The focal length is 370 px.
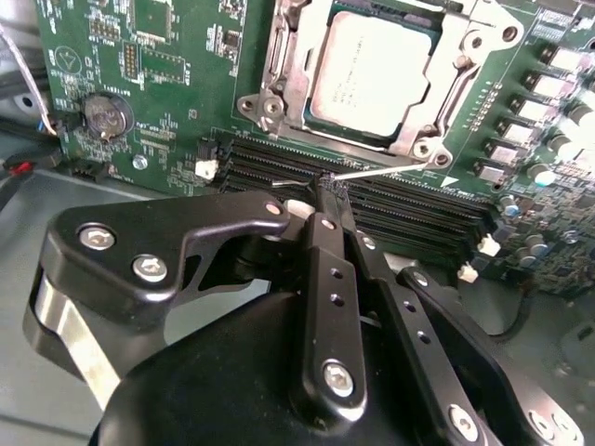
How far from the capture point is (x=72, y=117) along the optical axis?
0.180m

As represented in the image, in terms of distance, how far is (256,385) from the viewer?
6.3cm

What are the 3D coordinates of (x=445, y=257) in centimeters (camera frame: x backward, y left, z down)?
(-20.8, -8.4, 2.1)

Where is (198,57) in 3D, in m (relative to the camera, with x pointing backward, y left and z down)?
(-0.158, 0.043, -0.071)

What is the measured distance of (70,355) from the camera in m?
0.077

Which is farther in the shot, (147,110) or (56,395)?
(147,110)

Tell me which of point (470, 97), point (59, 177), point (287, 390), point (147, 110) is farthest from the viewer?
point (59, 177)

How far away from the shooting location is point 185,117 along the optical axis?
17.7 cm

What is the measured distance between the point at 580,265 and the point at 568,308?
0.095 feet

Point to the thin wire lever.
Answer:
(390, 169)

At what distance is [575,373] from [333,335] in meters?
0.167

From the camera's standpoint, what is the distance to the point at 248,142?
17.7cm

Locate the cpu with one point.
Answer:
(372,70)

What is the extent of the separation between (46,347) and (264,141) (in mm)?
125

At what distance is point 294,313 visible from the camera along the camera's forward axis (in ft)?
0.274

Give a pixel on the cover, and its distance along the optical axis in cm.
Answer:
[446, 88], 14.7 cm

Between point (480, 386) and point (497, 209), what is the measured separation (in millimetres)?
115

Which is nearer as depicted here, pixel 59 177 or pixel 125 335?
pixel 125 335

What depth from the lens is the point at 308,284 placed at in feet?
0.284

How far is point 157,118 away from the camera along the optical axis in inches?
7.05
